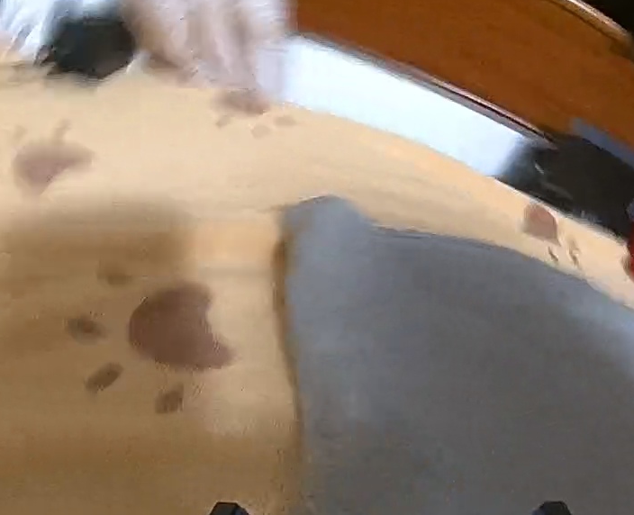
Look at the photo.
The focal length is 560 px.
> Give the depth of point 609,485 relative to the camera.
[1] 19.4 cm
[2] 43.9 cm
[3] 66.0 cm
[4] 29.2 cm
[1] 19.4 cm
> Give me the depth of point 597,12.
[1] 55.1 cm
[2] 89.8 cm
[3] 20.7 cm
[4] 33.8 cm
[4] 33.8 cm
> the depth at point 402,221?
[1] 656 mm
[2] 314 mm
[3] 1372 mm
[2] 314 mm
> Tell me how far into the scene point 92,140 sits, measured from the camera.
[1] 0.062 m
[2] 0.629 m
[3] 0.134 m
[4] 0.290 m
[4] 0.290 m
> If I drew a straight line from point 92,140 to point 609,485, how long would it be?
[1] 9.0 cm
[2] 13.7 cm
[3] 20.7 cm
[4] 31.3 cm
[4] 31.3 cm
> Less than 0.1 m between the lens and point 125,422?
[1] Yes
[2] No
[2] No
